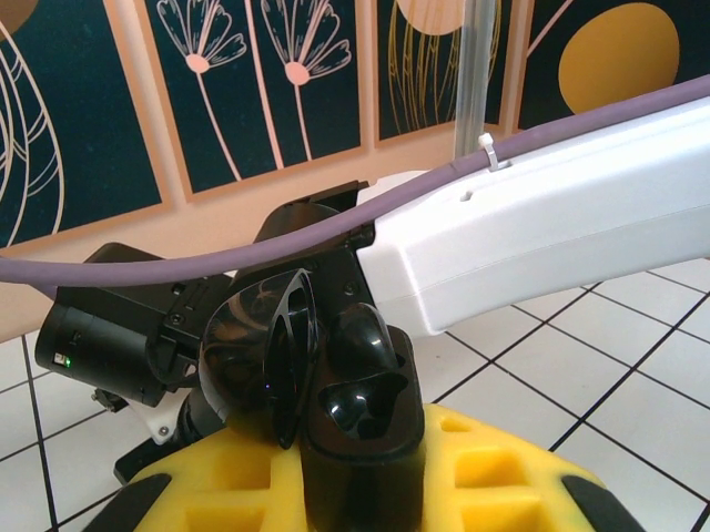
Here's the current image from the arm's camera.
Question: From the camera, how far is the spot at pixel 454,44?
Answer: 82.3 cm

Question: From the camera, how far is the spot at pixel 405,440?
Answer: 6.6 cm

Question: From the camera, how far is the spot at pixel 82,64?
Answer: 48.6 cm

